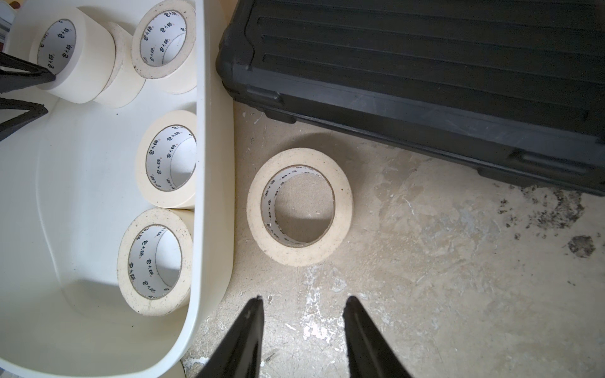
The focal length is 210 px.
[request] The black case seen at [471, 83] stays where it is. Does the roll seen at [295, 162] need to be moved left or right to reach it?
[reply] Right
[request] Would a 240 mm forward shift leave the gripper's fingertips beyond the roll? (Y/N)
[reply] Y
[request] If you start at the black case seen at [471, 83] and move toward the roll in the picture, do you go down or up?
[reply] Down
